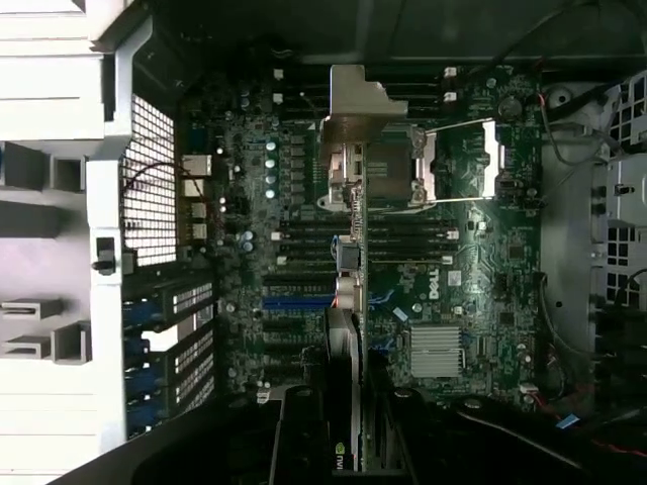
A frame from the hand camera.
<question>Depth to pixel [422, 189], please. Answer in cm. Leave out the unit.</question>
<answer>34.0</answer>
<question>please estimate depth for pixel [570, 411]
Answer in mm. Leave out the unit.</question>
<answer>347</answer>
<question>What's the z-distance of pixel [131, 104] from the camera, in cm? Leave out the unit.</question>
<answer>21.8</answer>
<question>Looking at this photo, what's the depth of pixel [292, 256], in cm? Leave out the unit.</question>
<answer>34.8</answer>
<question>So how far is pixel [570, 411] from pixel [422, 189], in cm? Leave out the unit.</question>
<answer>23.7</answer>
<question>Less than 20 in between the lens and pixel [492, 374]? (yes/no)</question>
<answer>Yes.</answer>
